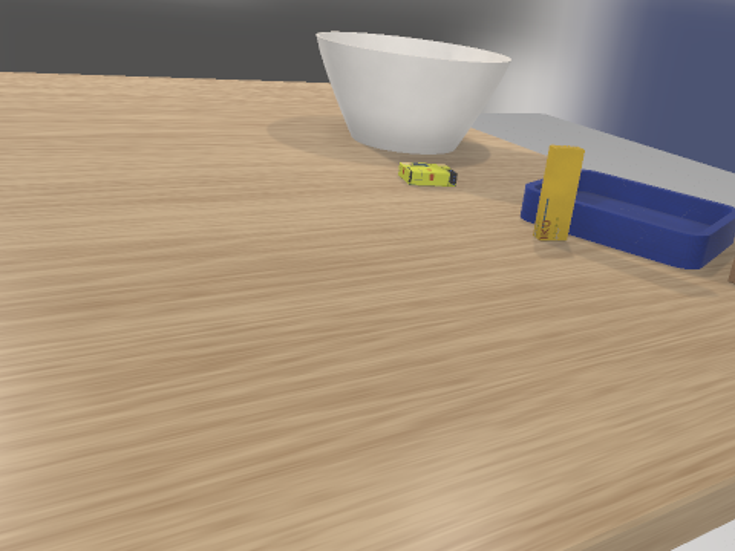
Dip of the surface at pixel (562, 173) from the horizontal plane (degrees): 90 degrees
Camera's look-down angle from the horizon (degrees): 22 degrees
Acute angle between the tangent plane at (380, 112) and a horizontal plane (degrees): 64 degrees
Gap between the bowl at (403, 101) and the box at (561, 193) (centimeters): 24.4 cm
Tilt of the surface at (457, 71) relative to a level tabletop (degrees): 72 degrees
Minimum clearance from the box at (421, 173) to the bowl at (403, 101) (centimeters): 8.6 cm
